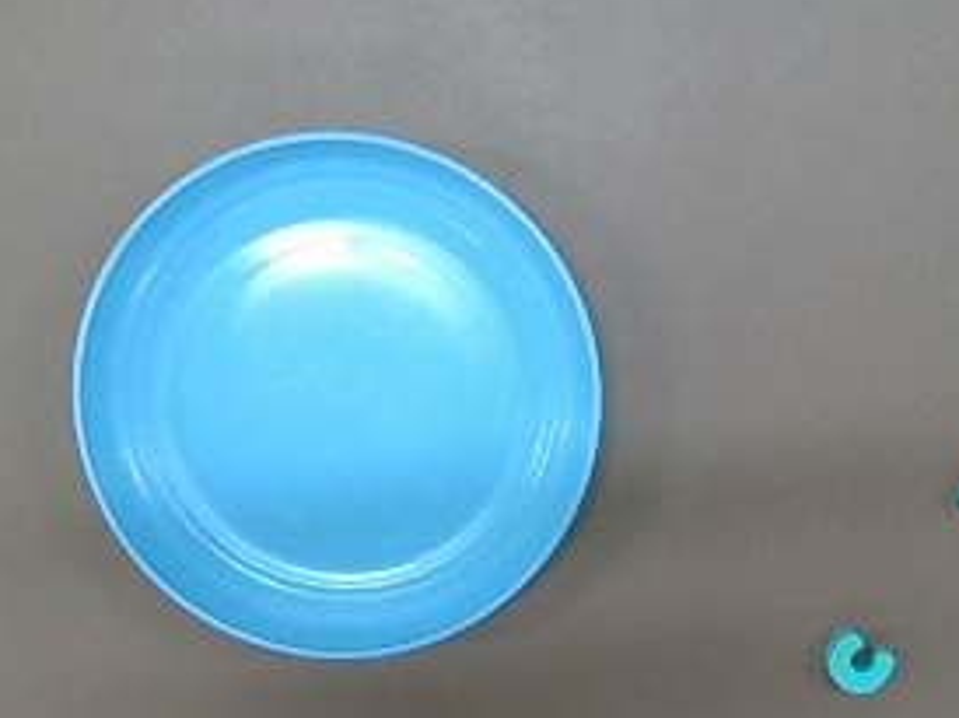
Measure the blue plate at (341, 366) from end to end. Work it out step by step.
Actual size ≈ 19.6 cm
Edges: (75, 395), (600, 395)
Apparent size = 600 - 75 = 525 px
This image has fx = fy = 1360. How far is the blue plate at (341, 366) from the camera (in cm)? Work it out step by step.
Distance = focal length · actual size / apparent size = 1360 · 19.6 / 525 = 50.8 cm
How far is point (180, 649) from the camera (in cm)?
54.6
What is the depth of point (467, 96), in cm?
51.0
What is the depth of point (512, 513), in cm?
51.9
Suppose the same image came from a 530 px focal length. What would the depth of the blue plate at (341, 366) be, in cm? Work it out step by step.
Distance = focal length · actual size / apparent size = 530 · 19.6 / 525 = 19.8 cm
